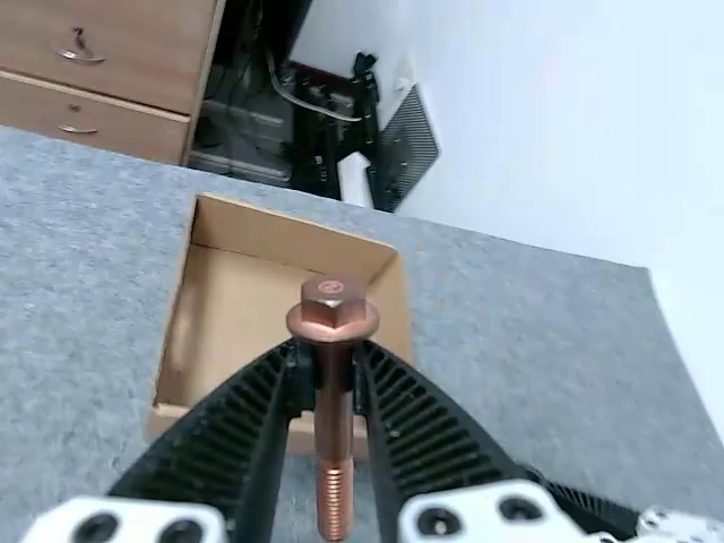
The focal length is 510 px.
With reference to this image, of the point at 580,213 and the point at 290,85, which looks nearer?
the point at 580,213

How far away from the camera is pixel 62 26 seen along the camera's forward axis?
2.860ft

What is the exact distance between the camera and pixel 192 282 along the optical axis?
1.519 feet

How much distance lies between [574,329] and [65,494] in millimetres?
530

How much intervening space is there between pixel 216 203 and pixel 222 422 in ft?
1.126

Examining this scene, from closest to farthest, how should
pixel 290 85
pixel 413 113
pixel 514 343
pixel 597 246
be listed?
pixel 514 343 < pixel 597 246 < pixel 413 113 < pixel 290 85

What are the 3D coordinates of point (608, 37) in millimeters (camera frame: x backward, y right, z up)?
(-720, 362, 317)

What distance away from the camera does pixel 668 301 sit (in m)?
0.647

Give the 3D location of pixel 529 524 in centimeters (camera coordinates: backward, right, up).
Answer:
(-7.2, 2.5, -3.6)

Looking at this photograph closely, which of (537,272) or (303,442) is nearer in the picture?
(303,442)

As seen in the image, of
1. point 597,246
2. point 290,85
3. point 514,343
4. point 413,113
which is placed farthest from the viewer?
point 290,85

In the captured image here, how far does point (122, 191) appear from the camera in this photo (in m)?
0.496

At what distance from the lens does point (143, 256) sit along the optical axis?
1.514 feet

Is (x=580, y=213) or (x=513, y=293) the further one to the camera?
(x=580, y=213)

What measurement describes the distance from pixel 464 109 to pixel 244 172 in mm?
641

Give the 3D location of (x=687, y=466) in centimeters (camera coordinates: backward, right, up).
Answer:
(-53.8, 35.5, -21.2)

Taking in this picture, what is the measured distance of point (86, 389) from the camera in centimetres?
38.0

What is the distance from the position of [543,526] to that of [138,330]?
399 mm

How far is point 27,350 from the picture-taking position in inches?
15.08

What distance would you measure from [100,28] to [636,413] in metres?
0.981

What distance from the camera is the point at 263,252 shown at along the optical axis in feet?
1.545

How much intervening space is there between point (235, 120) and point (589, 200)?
108.2 cm

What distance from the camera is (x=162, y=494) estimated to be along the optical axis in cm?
8.1
